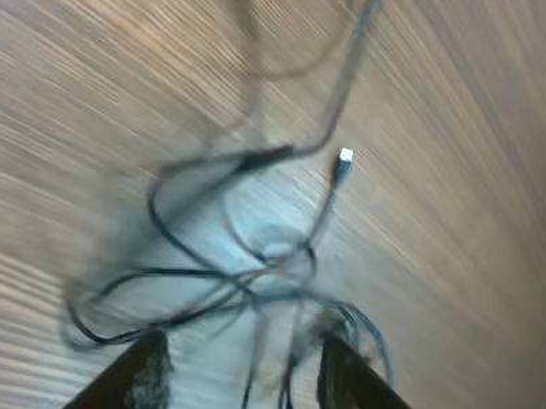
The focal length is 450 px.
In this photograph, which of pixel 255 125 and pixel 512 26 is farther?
pixel 512 26

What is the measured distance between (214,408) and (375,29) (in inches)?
12.00

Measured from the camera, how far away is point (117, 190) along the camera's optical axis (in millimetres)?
242

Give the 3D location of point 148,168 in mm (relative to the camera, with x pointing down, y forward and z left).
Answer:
(-20, 248, 71)

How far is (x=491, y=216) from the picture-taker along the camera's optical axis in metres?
0.48

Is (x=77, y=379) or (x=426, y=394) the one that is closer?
(x=77, y=379)

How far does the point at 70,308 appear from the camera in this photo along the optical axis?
250mm

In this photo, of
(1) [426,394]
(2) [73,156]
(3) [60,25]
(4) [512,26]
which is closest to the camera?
(3) [60,25]

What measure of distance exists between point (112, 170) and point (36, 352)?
0.12m

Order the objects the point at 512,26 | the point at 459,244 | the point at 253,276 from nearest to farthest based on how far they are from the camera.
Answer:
the point at 253,276, the point at 512,26, the point at 459,244

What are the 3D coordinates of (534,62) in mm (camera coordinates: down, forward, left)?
(-134, 425, -245)

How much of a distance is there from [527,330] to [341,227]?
0.45 m

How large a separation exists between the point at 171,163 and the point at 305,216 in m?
0.12

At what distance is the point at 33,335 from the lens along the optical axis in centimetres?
24.3

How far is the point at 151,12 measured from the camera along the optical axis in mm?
221

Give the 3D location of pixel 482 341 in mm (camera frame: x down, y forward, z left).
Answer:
(171, 569, -262)

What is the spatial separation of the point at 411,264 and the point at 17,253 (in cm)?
33.3

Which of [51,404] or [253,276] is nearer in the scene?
[51,404]

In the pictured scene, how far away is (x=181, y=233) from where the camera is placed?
0.27m

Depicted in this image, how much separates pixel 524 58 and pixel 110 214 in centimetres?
39.0

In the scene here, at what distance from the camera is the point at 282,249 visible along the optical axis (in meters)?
0.33

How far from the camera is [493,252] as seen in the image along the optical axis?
0.51 metres

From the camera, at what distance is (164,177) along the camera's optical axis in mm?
255
